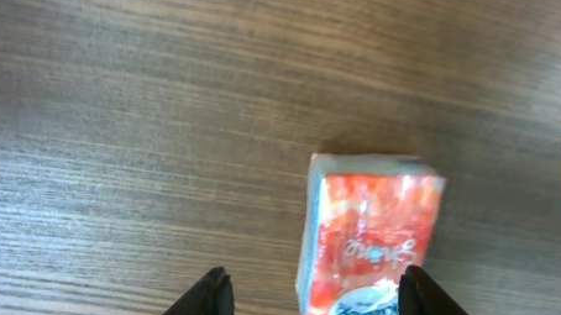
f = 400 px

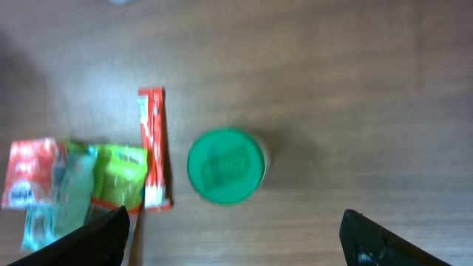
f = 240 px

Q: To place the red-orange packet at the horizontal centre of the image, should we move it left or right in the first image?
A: Left.
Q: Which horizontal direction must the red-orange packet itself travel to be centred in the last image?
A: Right.
